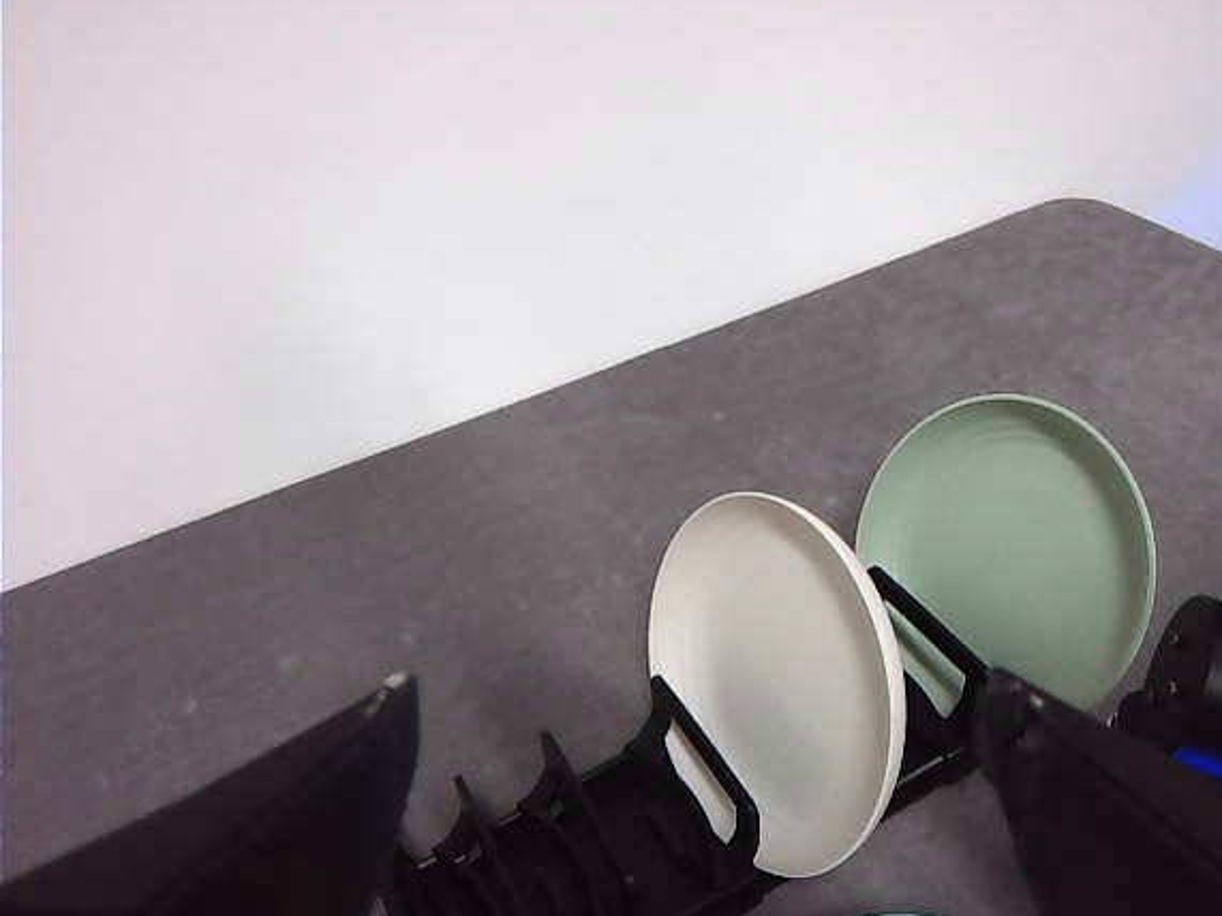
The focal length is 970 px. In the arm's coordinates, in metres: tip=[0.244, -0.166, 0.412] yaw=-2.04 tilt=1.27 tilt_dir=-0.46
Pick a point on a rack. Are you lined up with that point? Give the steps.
Rack: at (548, 904)
Going straight down, the gripper lands: below the picture
Error right in the picture ≈ -0.106 m
Error up in the picture ≈ 0.198 m
Picture right, in the arm's axes = (cos(yaw), sin(yaw)) = (cos(-2.04), sin(-2.04)) = (-0.452, -0.892)
Picture up, in the arm's axes = (-sin(yaw), cos(yaw)) = (0.892, -0.452)
Move = error right * picture right + error up * picture up = -0.106 * (-0.452, -0.892) + 0.198 * (0.892, -0.452) = (0.225, 0.005) m
Target = tip + move = (0.244, -0.166) + (0.225, 0.005) = (0.469, -0.161) m
Length of the move = sqrt(0.225^2 + 0.005^2) = 0.225 m
Lined up (within 0.02 m)? 0.225 >= 0.02, so no
